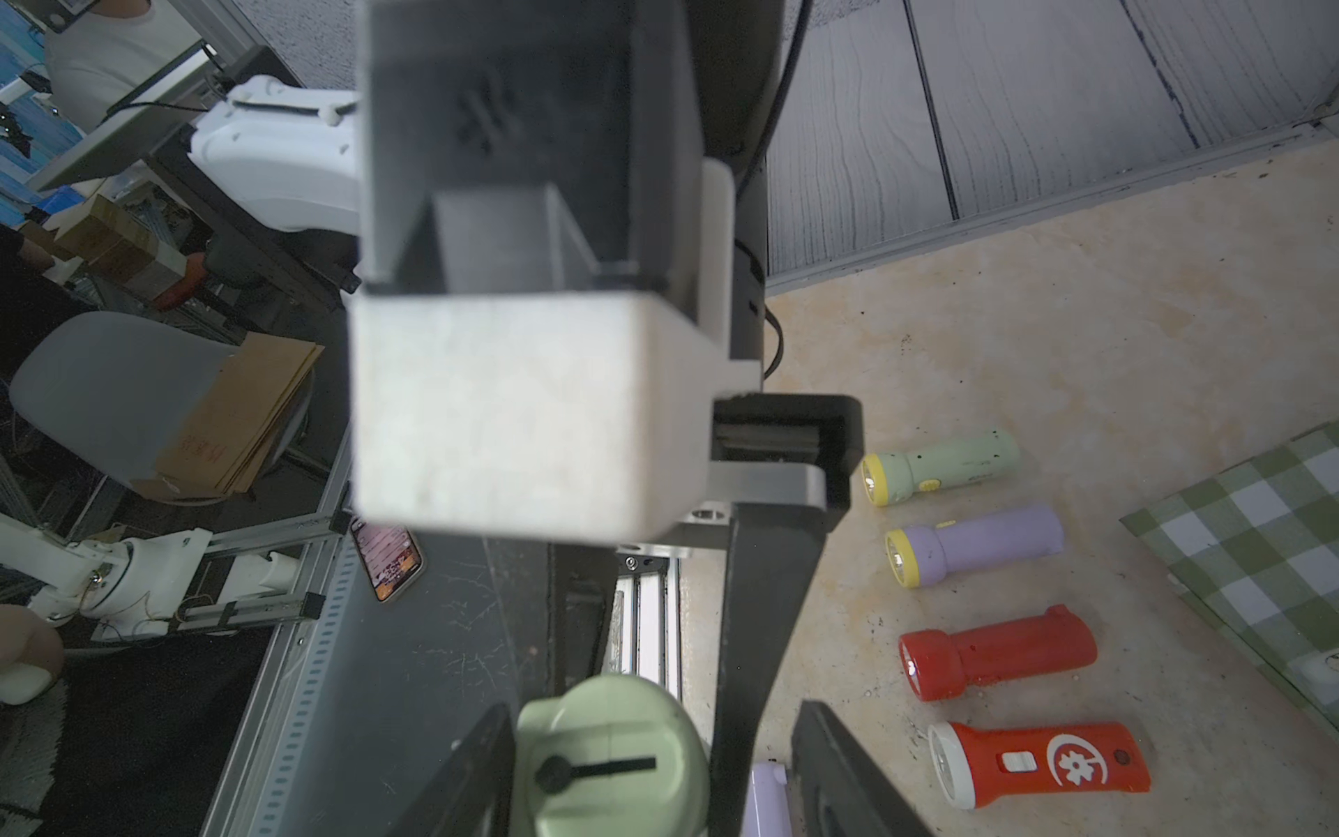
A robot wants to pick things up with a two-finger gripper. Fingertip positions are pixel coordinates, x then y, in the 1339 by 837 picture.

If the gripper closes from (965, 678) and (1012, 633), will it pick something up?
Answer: No

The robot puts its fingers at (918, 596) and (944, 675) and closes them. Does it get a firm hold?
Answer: No

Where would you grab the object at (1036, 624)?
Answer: [[971, 616], [1008, 700]]

